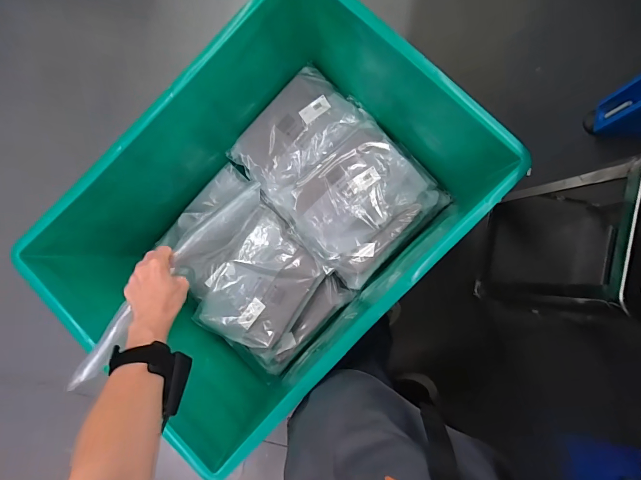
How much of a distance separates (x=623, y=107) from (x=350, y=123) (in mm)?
822

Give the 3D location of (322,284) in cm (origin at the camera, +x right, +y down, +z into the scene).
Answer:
(0.6, 13.5, 104.2)

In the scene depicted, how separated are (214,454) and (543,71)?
1542mm

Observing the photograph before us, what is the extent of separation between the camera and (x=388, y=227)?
0.972 meters

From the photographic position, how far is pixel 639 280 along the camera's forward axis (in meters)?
0.559

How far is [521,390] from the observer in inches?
43.65

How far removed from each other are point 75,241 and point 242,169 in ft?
1.553

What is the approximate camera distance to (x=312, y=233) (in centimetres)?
97.1

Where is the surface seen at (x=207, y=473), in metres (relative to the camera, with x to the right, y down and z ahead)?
(-0.211, 0.437, 0.648)

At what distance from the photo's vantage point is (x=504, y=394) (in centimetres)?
113.6

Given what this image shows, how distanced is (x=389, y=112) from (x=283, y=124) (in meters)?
0.306

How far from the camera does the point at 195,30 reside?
192.9 cm

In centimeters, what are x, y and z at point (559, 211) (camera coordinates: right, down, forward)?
(77.5, -9.4, 112.6)

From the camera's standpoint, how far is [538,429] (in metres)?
1.072

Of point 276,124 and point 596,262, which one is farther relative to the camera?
point 596,262

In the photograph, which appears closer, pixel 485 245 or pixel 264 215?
pixel 264 215

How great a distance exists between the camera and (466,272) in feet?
3.908

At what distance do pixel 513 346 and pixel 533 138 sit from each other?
2.516ft

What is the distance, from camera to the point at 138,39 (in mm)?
1833

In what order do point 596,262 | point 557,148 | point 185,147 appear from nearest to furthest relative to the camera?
point 185,147
point 596,262
point 557,148

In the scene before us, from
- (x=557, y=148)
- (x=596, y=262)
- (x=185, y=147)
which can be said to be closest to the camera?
(x=185, y=147)

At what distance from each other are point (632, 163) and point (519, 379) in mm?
789

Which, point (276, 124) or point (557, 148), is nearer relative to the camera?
point (276, 124)
